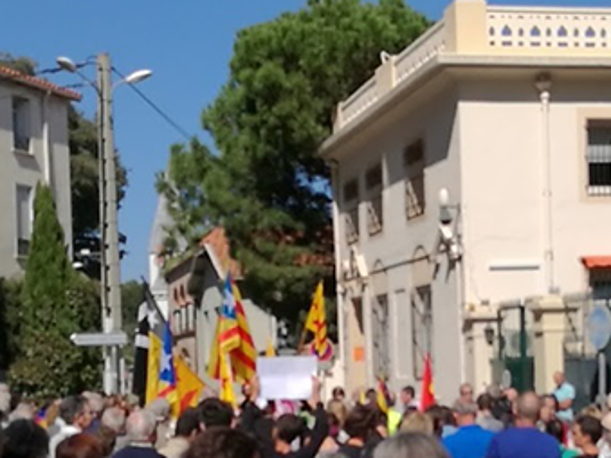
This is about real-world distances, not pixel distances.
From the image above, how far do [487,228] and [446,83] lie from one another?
2.54 metres

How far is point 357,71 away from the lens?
38.0 m

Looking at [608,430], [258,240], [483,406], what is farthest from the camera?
[258,240]

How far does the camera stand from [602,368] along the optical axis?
68.0 ft

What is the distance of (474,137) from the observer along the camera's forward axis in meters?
26.6

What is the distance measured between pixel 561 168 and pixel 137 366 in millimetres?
7799

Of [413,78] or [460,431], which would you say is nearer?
[460,431]

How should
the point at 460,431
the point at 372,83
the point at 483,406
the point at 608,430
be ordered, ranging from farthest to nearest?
the point at 372,83
the point at 483,406
the point at 460,431
the point at 608,430

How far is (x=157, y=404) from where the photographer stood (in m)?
13.3

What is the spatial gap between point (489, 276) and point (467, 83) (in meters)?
3.27

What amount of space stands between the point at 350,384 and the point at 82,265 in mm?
24725

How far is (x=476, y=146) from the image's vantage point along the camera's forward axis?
2659 cm

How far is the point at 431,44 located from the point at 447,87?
1.16 metres

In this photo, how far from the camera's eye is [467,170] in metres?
26.7

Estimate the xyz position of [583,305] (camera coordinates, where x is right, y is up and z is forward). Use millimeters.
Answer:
(4283, -1183, 24723)

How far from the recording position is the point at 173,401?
20.8 meters

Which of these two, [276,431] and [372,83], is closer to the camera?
[276,431]

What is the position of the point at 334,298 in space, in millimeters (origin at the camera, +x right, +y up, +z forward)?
(731, -1757, 40954)

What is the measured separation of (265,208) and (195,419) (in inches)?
1158

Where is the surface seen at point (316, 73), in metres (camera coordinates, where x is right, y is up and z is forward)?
(0.26, 3.67, 38.18)

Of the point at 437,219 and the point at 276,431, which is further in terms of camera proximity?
the point at 437,219

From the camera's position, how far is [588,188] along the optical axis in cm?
2711

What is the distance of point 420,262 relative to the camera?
30.2 meters
